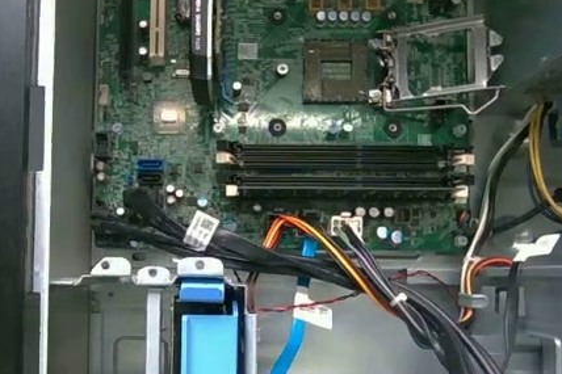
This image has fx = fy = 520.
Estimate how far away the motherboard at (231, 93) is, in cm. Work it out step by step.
True span: about 21.6 cm
Endpoints: (97, 93), (436, 93)
Span in pixels = 436 - 97 = 339 px
Depth = focal length * true span / span in pixels = 520 * 21.6 / 339 = 33.1 cm
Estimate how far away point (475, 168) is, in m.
0.342
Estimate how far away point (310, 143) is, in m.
0.340
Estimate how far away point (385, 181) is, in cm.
32.9
